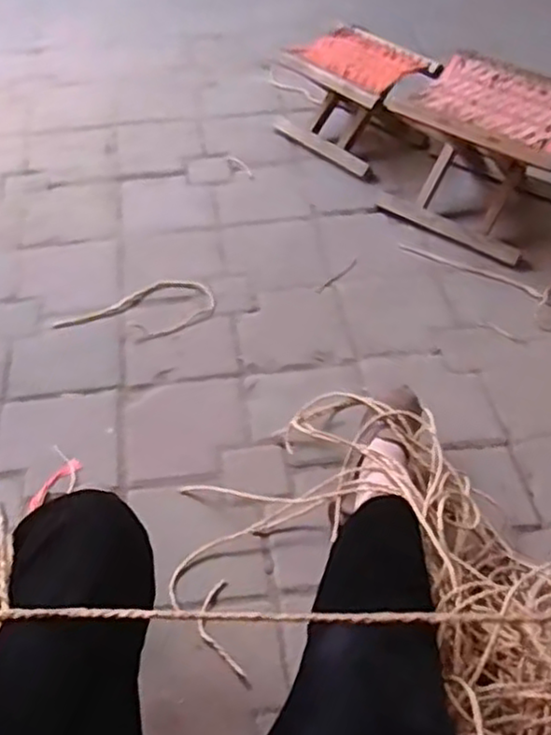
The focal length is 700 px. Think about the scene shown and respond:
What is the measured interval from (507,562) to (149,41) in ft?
5.843

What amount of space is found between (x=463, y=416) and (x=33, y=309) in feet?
2.663

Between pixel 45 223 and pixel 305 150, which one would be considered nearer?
pixel 45 223

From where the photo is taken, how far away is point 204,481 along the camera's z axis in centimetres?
107.9

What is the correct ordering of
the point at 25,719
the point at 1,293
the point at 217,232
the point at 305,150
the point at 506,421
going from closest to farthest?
the point at 25,719
the point at 506,421
the point at 1,293
the point at 217,232
the point at 305,150

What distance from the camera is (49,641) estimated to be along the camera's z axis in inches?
16.85

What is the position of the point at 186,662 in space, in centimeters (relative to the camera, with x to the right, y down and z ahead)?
(-11.6, 38.4, 87.7)

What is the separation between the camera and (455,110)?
1.386 metres

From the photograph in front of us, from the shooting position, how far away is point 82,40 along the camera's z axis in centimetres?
209.3

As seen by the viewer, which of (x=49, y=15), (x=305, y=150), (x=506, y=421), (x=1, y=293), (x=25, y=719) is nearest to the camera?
(x=25, y=719)

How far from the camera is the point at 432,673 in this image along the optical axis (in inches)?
21.53

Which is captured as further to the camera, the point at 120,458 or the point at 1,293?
the point at 1,293

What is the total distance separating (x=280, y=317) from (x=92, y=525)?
0.845 m

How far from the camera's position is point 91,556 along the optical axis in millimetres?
499

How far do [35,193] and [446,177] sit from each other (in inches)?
35.16

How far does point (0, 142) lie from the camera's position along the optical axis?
176.1cm

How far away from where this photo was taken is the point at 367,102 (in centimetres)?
153.3

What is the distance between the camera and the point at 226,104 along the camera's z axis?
6.134ft

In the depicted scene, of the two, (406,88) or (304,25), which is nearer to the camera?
(406,88)

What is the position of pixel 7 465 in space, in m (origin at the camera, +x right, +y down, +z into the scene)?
(-0.425, 0.156, 1.083)

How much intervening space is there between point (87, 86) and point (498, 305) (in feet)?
4.126

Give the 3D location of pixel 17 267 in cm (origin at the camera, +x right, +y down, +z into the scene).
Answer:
(-51.5, -19.5, 140.3)

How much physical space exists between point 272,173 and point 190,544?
954mm
